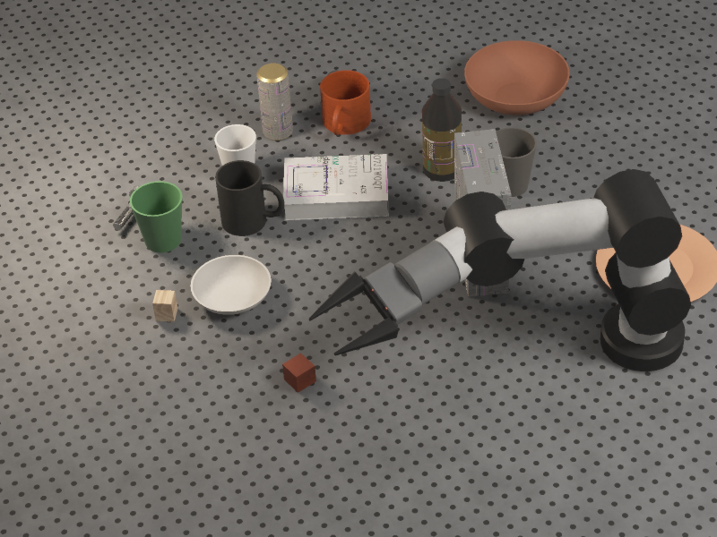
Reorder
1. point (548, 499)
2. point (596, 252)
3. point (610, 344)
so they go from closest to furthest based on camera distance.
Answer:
point (548, 499), point (610, 344), point (596, 252)

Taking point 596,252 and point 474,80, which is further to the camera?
point 474,80

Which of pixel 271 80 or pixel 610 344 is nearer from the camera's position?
pixel 610 344

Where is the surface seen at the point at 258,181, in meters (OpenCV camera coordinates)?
(-0.160, -0.140, 2.714)

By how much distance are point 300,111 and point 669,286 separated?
855mm

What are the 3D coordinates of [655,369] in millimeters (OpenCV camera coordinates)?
(442, 150, 2512)

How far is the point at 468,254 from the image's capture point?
241.6 centimetres

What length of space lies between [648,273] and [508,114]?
0.610 meters

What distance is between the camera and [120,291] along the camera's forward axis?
2690 mm

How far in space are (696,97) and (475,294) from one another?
0.632 metres

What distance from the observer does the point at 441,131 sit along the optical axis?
2768mm

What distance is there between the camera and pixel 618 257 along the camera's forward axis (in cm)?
234.3

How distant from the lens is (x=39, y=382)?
8.386ft

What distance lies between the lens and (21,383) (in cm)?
255.6

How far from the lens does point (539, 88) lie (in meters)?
3.005

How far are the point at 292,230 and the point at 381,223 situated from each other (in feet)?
0.480

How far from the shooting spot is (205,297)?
104.73 inches
